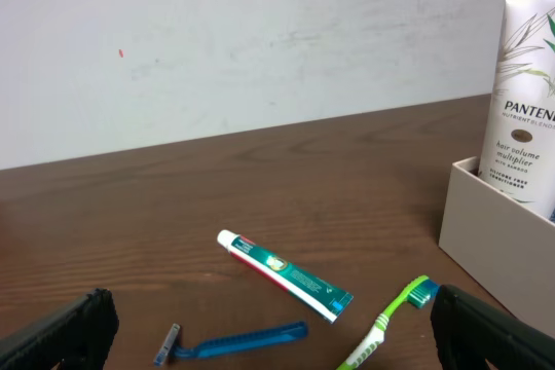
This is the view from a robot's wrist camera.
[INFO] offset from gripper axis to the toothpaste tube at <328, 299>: 52 mm to the right and 133 mm down
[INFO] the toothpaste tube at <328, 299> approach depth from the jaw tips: 135 mm
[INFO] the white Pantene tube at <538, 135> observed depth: 212 mm
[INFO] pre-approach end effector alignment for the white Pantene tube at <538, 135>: 175 mm to the right and 8 mm up
